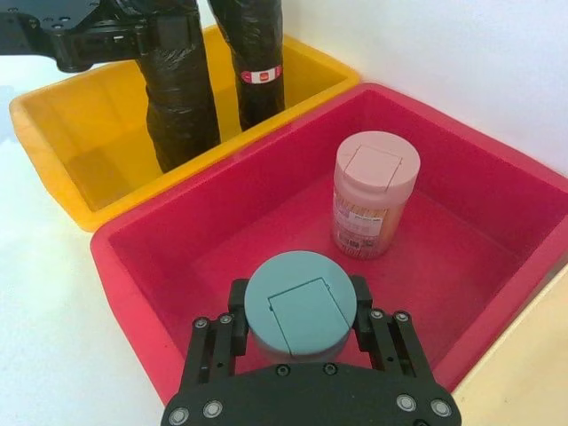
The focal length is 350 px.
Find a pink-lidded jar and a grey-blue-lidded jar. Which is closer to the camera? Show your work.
Pink-lidded jar: pixel (377, 163), depth ≈ 20.6 cm
Grey-blue-lidded jar: pixel (300, 299), depth ≈ 14.5 cm
Comparison: 14.5 < 20.6
Answer: grey-blue-lidded jar
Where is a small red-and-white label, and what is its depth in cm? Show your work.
Pixel: (253, 77)
Edges: (243, 79), (281, 73)
Size in the image = √((281 − 243)² + (79 − 73)²) = 38 px
True size ≈ 3.3 cm
Distance = focal length × true size ÷ size in the image = 350 × 3.3 ÷ 38 = 30.4 cm
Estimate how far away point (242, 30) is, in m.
0.256
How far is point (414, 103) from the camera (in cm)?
26.7
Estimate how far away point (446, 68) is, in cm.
24.0
